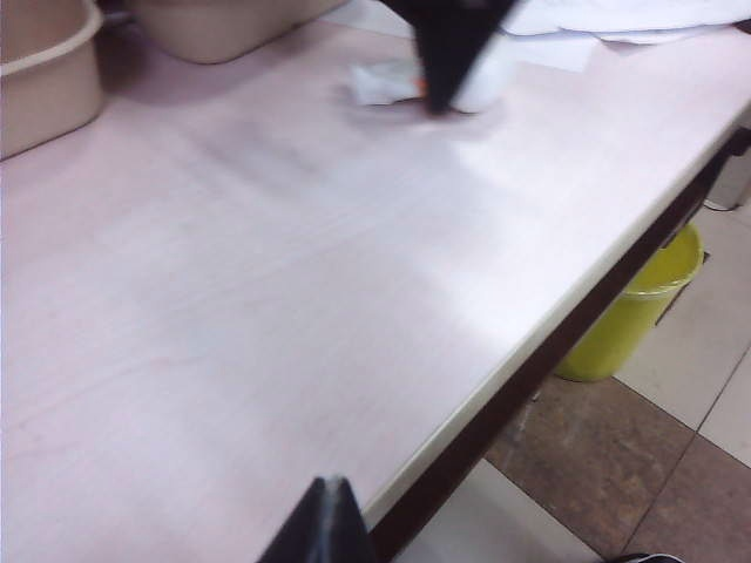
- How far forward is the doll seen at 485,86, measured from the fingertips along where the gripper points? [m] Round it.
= 0.23
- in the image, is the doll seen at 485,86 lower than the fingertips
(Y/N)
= N
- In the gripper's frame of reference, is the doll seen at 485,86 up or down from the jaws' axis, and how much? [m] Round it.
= up 0.03
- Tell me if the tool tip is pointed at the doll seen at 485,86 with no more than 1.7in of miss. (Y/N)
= N
